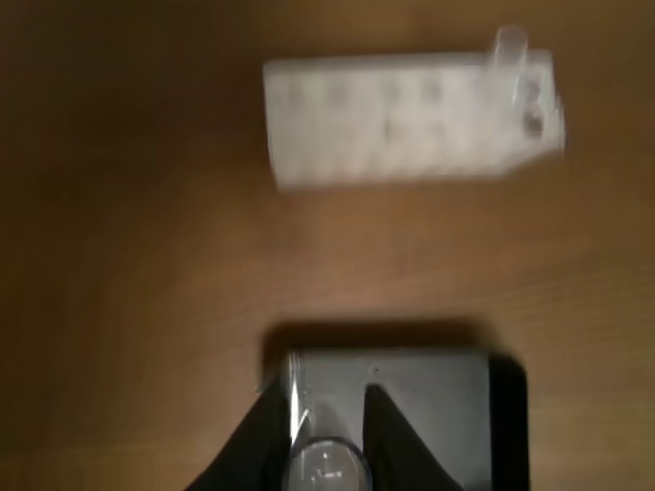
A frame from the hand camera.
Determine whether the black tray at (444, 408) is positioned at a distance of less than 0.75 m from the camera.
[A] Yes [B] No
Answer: [A]
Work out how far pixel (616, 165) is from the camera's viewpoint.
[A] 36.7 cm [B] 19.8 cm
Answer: [A]
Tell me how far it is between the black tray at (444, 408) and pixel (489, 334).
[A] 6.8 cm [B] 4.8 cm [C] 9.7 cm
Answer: [A]
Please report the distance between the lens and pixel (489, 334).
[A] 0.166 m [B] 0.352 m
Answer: [B]
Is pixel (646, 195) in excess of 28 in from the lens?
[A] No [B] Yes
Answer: [A]
